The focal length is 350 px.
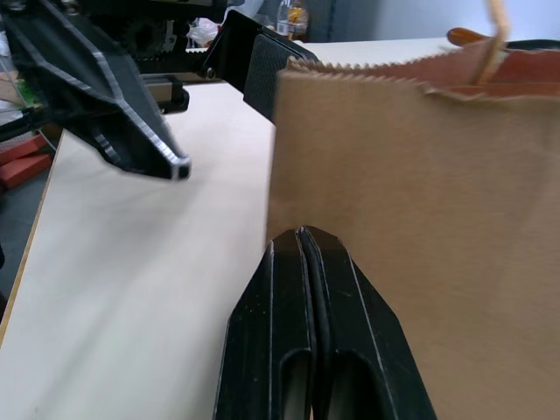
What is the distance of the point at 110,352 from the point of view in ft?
0.539

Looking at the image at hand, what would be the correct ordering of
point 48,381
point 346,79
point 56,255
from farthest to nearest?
point 56,255 → point 48,381 → point 346,79

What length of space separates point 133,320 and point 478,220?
6.41 inches

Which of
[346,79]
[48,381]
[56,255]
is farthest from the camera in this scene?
[56,255]

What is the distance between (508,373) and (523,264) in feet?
0.103

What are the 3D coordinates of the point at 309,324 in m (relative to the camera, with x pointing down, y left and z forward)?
(0.020, -0.006, 0.060)

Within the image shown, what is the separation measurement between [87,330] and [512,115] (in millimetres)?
196

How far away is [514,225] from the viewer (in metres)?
0.090

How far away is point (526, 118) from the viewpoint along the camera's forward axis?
0.083 metres

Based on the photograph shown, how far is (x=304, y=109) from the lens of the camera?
0.086 m

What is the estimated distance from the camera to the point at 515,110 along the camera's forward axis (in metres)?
0.082

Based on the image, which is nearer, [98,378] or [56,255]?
[98,378]

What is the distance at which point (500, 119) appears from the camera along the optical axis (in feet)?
0.277

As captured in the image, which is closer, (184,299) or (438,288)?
(438,288)

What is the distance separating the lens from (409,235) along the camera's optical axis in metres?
0.092

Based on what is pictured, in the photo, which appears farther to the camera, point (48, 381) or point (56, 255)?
point (56, 255)

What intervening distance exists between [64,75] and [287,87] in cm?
5.5

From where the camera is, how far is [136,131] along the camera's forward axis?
0.085 meters

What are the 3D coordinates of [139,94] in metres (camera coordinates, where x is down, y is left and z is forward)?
(-0.029, 0.034, 0.087)

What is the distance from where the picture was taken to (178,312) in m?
0.181

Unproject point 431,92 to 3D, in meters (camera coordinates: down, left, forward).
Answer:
(-0.029, -0.039, 0.085)
